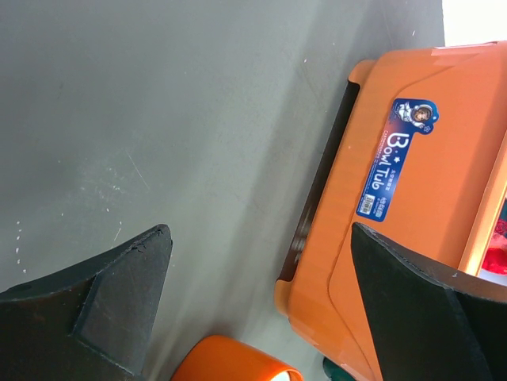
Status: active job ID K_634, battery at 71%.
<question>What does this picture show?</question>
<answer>It shows a gripper's view of a grey surface with a labelled orange tub on the right and another orange object at the bottom.</answer>
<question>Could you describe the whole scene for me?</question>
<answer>Two dark gripper fingers reach in from the bottom over a scuffed grey surface. An orange tub with a blue label sits on the right, with something red and white partly visible inside it. Another orange object with a rounded shape is partly in view at the bottom.</answer>
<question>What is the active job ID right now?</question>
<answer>It is K_634.</answer>
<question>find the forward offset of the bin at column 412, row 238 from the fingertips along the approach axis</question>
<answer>~2.2 inches.</answer>
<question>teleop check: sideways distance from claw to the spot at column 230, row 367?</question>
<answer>0.8 inches to the left.</answer>
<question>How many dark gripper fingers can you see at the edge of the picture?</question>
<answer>There are two dark gripper fingers.</answer>
